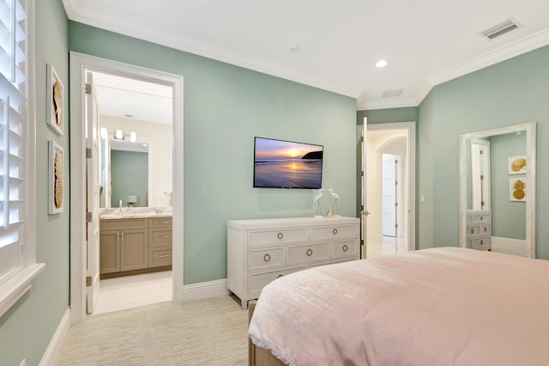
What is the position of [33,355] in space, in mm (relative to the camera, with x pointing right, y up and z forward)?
(-1310, -937, 1446)

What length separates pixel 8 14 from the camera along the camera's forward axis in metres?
1.12

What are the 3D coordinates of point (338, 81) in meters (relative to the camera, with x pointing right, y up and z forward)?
(0.94, 1.49, 3.89)

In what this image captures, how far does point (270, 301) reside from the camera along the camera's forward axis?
1309 mm

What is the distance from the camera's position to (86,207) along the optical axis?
8.05 feet

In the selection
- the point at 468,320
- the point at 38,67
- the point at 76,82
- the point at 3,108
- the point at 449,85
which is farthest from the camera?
the point at 449,85

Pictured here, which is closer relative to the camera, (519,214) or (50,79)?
(50,79)

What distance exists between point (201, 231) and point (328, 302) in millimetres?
2090

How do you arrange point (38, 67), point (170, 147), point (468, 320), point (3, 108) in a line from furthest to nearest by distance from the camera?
point (170, 147) > point (38, 67) > point (3, 108) > point (468, 320)

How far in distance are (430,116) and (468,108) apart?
581mm

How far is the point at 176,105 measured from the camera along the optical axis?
9.28 feet

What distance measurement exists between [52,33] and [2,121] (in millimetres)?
1219

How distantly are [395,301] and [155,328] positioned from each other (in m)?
2.07

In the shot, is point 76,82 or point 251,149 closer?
point 76,82

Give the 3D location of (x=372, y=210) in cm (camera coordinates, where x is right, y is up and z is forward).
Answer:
(268, -76, 724)

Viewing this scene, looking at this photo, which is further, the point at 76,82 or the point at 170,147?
the point at 170,147

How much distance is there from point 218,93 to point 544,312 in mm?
3047

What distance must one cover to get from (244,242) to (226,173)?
2.85 ft

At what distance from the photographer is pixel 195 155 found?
2906 millimetres

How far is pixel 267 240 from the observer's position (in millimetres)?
2783

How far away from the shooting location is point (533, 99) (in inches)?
111

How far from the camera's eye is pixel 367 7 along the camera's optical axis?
7.79 ft

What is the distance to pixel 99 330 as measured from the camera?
2.22 meters
